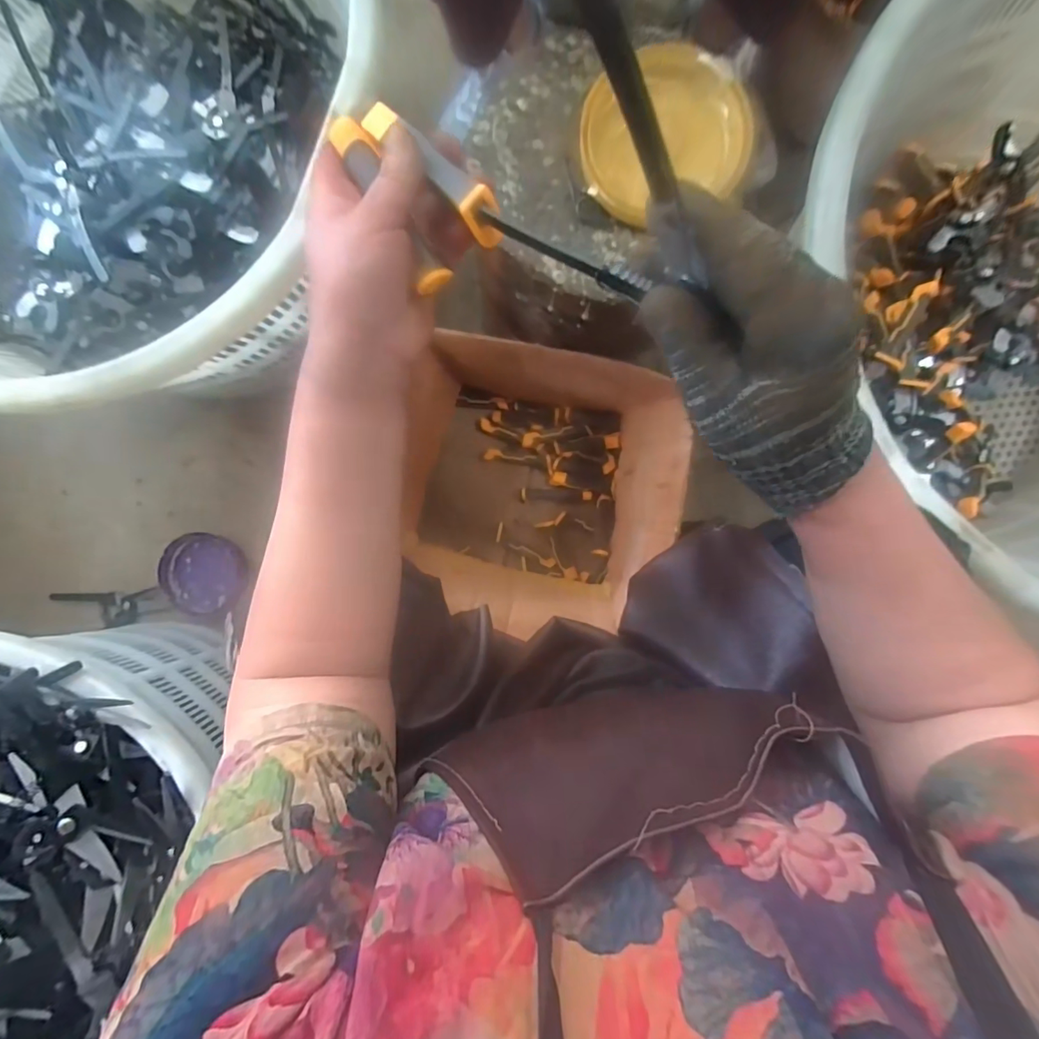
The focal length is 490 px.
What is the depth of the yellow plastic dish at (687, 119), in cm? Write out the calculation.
Opposite edges: (645, 44), (644, 228)
Physical size ≈ 14.6 cm
Apparent size = sqrt((645 - 644)^2 + (228 - 44)^2) = 184 px
Distance from the camera = focal length * physical size / apparent size = 490 * 14.6 / 184 = 38.9 cm
